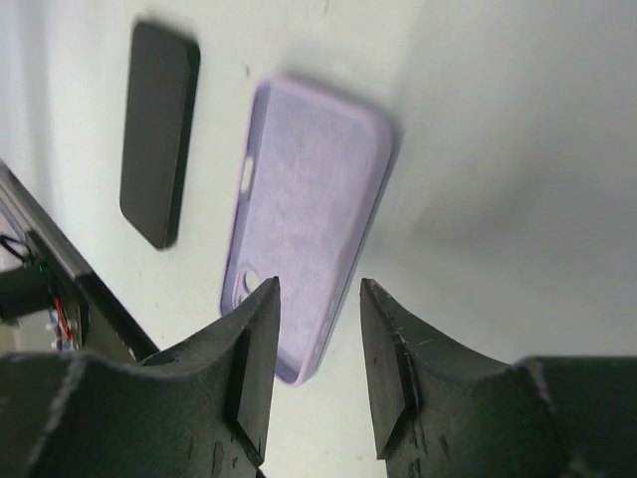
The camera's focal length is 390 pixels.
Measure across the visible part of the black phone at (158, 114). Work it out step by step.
Physical size ≈ 14.7 cm
Edges: (145, 237), (168, 28)
Apparent size = √((168 - 145)² + (237 - 28)²) = 210 px
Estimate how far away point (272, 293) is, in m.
0.13
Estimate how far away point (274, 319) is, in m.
0.13
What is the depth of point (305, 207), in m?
0.20
